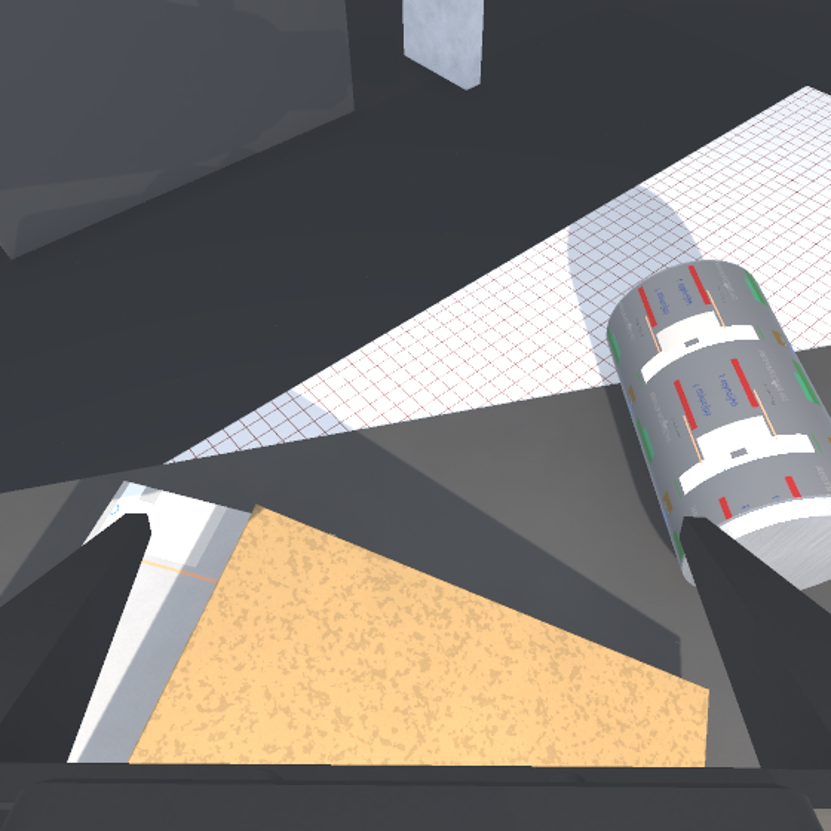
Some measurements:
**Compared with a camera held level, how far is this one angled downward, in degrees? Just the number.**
51

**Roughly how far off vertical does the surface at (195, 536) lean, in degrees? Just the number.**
90

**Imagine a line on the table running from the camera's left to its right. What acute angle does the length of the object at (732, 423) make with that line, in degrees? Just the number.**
86

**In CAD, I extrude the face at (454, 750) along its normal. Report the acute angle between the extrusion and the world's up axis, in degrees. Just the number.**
17

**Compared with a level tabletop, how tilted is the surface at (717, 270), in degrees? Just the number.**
7

